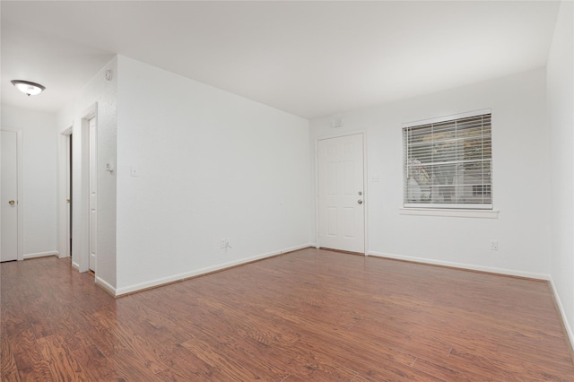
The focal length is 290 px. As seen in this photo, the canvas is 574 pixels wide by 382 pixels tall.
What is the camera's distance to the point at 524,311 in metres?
2.54

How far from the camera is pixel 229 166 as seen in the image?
4168 mm

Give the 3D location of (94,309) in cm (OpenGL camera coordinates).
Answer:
(-178, -110, -265)

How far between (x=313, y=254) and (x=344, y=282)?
165 cm

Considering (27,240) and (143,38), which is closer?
(143,38)

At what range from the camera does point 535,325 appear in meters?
2.27

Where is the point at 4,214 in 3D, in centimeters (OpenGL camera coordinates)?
(-450, -38, -457)

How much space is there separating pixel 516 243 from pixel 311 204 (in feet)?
10.6

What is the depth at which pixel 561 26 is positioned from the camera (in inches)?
88.4

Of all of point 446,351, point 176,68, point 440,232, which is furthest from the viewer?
point 440,232

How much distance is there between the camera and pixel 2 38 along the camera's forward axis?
106 inches

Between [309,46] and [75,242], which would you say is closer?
[309,46]

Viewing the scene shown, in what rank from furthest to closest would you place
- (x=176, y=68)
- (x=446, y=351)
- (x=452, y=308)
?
1. (x=176, y=68)
2. (x=452, y=308)
3. (x=446, y=351)

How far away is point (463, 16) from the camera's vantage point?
2406 mm

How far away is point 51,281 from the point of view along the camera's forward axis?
3.54 metres

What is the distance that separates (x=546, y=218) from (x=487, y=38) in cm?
220

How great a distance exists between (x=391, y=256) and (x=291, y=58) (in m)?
3.33

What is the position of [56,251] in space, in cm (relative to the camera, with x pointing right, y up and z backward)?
(-406, -107, -506)

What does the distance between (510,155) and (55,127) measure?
23.3ft

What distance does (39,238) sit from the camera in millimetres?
4898

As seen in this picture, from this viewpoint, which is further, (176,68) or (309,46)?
(176,68)

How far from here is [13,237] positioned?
4625 millimetres

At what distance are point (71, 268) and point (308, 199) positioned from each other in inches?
157
